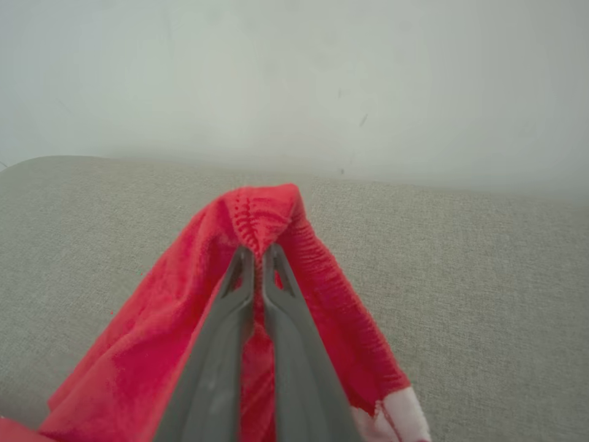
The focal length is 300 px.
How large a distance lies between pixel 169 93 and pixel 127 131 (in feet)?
0.47

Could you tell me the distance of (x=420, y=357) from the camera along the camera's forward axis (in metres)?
0.18

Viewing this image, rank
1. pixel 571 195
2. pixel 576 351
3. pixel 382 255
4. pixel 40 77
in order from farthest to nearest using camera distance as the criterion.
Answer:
pixel 40 77, pixel 571 195, pixel 382 255, pixel 576 351

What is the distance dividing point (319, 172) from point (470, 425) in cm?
40.5

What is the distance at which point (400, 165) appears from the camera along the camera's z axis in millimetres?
462

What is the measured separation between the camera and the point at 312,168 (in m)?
0.51

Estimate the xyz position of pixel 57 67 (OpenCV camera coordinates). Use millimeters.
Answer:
(-430, -282, 527)

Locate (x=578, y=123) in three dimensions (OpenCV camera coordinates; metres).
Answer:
(0.323, -0.111, 0.364)

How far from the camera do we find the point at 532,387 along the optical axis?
0.16 meters

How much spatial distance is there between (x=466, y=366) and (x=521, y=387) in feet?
0.09

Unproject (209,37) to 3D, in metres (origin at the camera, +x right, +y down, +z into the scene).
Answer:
(-0.118, -0.253, 0.425)

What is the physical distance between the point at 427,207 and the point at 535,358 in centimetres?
14.7

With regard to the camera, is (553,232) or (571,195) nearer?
(553,232)

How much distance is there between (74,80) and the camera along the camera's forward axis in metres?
0.54

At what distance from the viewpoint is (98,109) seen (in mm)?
562

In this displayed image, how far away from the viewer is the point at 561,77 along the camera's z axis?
1.127 ft

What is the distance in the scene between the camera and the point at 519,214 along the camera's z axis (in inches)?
10.55

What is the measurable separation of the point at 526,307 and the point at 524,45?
11.39 inches

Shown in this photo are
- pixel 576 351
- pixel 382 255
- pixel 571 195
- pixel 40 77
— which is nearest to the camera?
pixel 576 351

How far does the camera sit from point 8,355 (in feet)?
0.66

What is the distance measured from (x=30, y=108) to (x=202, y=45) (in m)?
0.47

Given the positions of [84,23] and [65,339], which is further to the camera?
[84,23]

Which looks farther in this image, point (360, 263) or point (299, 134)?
point (299, 134)
